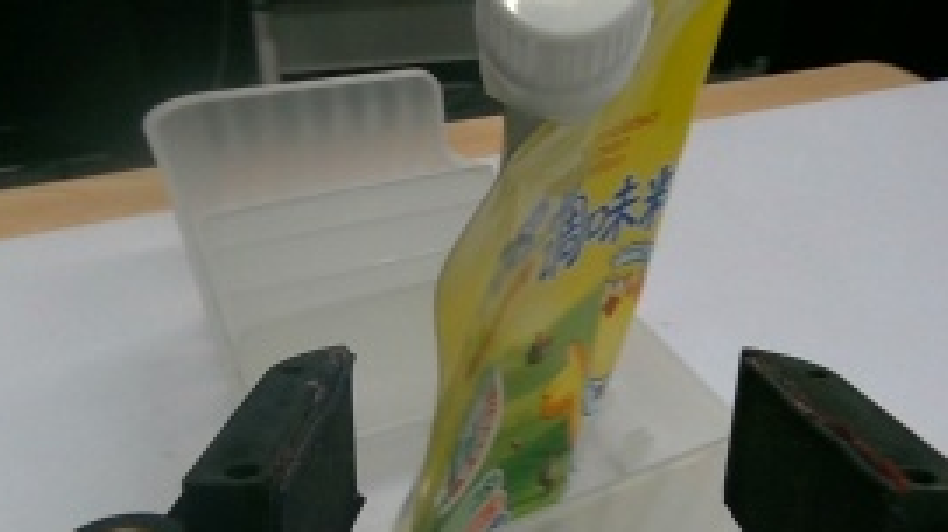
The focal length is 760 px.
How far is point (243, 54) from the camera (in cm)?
169.8
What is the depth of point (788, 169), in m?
0.48
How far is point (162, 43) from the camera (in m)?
1.64
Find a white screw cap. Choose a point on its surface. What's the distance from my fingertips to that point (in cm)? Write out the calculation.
Where the fingertips would meet: pixel (537, 414), depth ≈ 11.4 cm
White screw cap: pixel (561, 26), depth ≈ 8.0 cm
Ahead = object depth - fingertip depth = 8.0 - 11.4 = -3.4 cm
Right of the fingertips ≈ 0.0 cm
Down from the fingertips ≈ -4.3 cm
Distance = sqrt(ahead^2 + right^2 + down^2) = sqrt((-3.4)^2 + 0.0^2 + (-4.3)^2) = 5.5 cm
